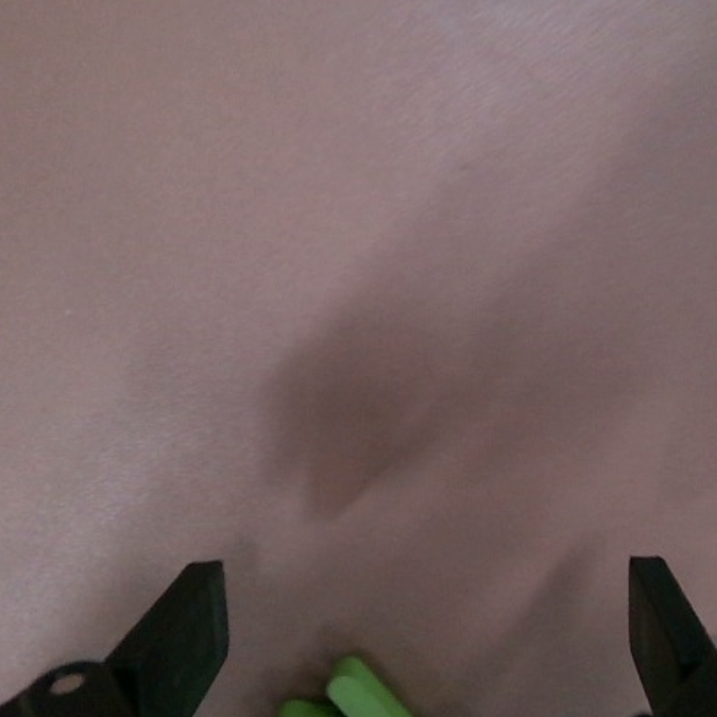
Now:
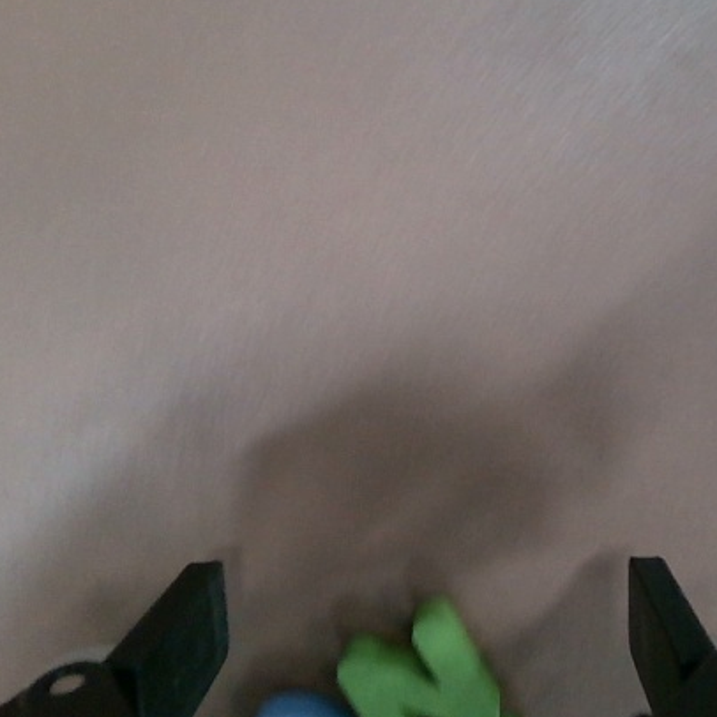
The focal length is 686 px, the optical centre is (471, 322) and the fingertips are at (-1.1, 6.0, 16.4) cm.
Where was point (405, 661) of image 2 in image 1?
[330, 715]
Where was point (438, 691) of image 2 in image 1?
out of view
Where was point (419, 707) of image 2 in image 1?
out of view
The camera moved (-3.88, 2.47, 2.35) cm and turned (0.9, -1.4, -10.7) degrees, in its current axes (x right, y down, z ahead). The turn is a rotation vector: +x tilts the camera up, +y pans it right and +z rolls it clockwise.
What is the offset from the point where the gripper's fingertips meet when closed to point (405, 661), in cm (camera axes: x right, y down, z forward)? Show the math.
Same point in image 1: (330, 715)
Lens distortion: small
Corrected for the turn = (330, 715) rotated by (-0.9, 1.4, 10.7) degrees = (275, 695)
Shift in x = 275 − 405 = -130 px
Pixels from centre = 275 − 471 = -196 px
Depth = (focal length × move right − pixels from centre × move ahead) / shift = (686 × (-3.88) − (-196) × 2.35) / (-130) = (-2661.68 − (-460.6)) / (-130) = -2201.08 / (-130) = 16.9 cm
Right of the camera = (x − centre x) × depth / focal length = (405 − 471) × 16.9 / 686 = -1.6 cm
Down from the camera = (y − centre y) × depth / focal length = (661 − 322) × 16.9 / 686 = 8.4 cm
Offset = (right, down, depth) − fingertips = (-1.6, 8.4, 16.9) − (-1.1, 6.0, 16.4) = (-0.5, 2.4, 0.5) cm
Between the fingers? no
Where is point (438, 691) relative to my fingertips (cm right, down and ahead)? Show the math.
Same point in image 1: out of view, so can't triangulate
Depth ≈ 15.7 cm
Right of the camera = (x − centre x) × depth / focal length = (438 − 471) × 15.7 / 686 = -0.8 cm
Down from the camera = (y − centre y) × depth / focal length = (691 − 322) × 15.7 / 686 = 8.4 cm
Offset = (right, down, depth) − fingertips = (-0.8, 8.4, 15.7) − (-1.1, 6.0, 16.4) = (0.3, 2.4, -0.7) cm
Between the fingers? no
